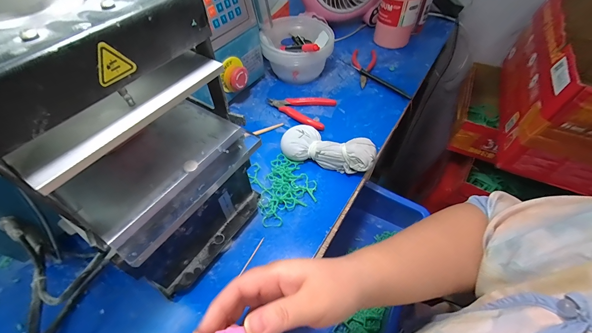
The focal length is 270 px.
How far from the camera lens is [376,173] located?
1.173m

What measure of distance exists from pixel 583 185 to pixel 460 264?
0.371m

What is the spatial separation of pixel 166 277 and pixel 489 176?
74.4cm

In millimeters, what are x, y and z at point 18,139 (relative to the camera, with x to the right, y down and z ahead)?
(-129, -13, 124)

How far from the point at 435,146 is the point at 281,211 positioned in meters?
0.942

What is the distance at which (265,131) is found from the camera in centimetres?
45.3

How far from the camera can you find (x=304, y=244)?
331 millimetres

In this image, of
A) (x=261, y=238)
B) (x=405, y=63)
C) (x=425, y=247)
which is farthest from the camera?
(x=405, y=63)

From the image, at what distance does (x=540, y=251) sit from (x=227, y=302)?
0.828ft

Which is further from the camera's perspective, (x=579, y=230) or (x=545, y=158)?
(x=545, y=158)

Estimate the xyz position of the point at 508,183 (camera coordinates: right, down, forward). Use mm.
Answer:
(517, 41, 646)

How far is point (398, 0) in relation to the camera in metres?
0.529

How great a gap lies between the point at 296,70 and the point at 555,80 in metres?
0.410

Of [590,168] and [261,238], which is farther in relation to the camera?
[590,168]

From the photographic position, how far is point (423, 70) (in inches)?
21.10

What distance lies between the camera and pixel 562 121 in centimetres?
39.6

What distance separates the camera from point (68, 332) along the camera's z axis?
28.6 cm

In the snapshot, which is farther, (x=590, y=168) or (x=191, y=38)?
(x=590, y=168)

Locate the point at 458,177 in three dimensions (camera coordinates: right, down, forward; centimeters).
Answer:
(42.9, 2.8, 70.5)

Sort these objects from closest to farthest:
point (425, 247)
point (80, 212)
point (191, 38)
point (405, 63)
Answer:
point (191, 38), point (80, 212), point (425, 247), point (405, 63)

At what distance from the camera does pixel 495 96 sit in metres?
0.721

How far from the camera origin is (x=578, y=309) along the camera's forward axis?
15.9 cm

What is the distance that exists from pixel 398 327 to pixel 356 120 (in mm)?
316
